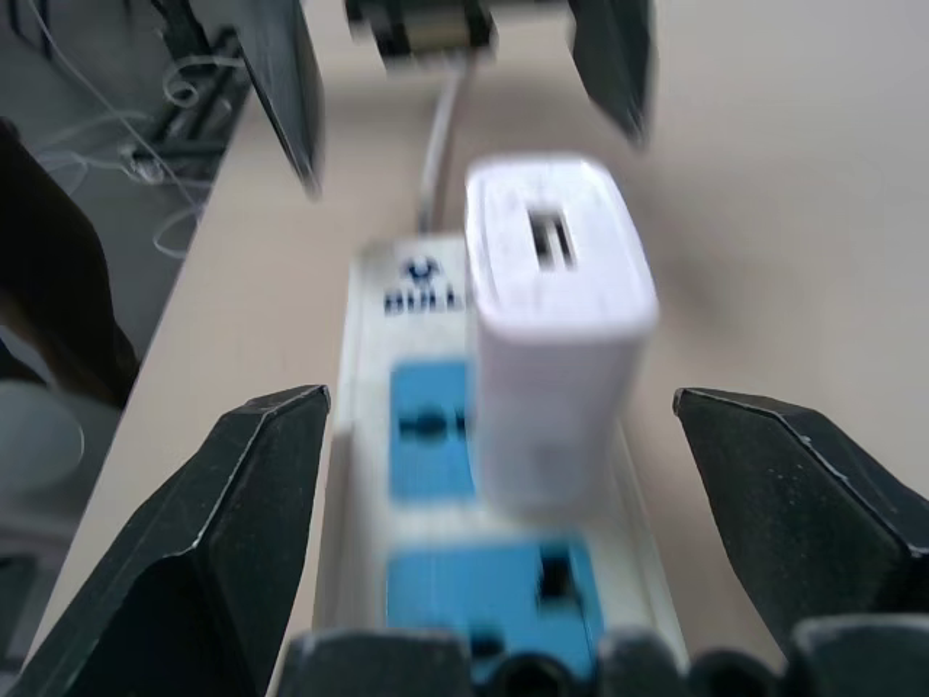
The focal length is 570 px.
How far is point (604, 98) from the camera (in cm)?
14.3
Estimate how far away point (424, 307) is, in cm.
13.6
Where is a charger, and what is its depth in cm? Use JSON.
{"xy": [558, 320], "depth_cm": 8.0}
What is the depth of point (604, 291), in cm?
8.3
